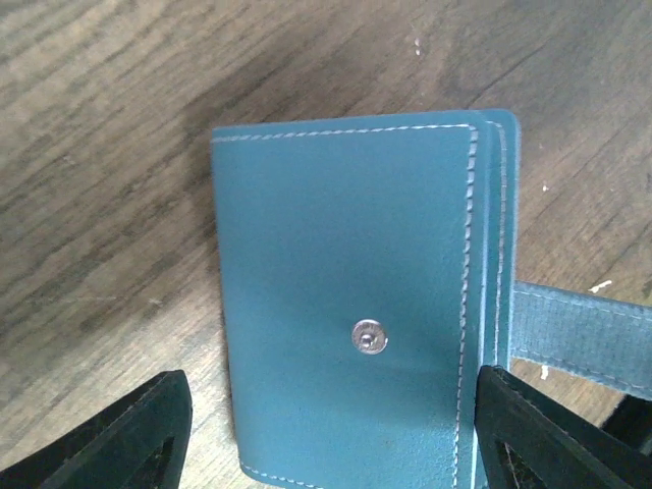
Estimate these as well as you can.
Let me know the depth of the blue-teal card holder at (347, 294). (Unit: centimeters) Tell me briefly.

It's 9.9 centimeters away.

What depth would a depth sensor at the camera report for the spot at (404, 342), in centimeters? Tell me briefly.

Around 9.6 centimeters.

What depth does the camera see the small metal snap at (369, 337) at, in centimeters? Tell me briefly.

I'd estimate 9.9 centimeters.

Can you tell me which is farther away, the spot at (362, 20) or the spot at (449, 187)? Tell me briefly.

That's the spot at (362, 20).

How far is the spot at (426, 233) from me, looking through this camera, in centimeters? Tell me briefly.

I'd say 9.0 centimeters.

What's the distance to the spot at (209, 70) from the camera position, in centimeters? Tell me briefly.

The camera is 11.2 centimeters from the spot at (209, 70).

Tell me the distance from the viewpoint to the spot at (311, 231). (Unit: centimeters) Tell me briefly.

Close to 9.8 centimeters.

